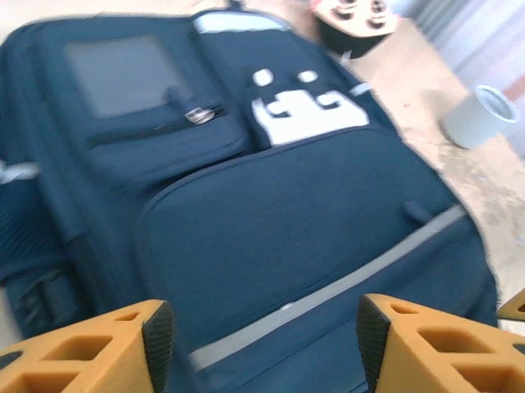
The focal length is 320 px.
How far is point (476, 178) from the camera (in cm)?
49.1
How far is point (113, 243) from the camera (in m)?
0.19
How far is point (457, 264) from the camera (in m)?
0.23
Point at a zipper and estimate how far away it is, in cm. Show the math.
Position in the image: (210, 112)
Edge pixels: (86, 146), (225, 109)
Size in pixels = √((225 − 86)² + (146 − 109)²) = 144 px
True size ≈ 10.8 cm
Distance from the camera = focal length × true size / size in pixels = 320 × 10.8 / 144 = 24.0 cm
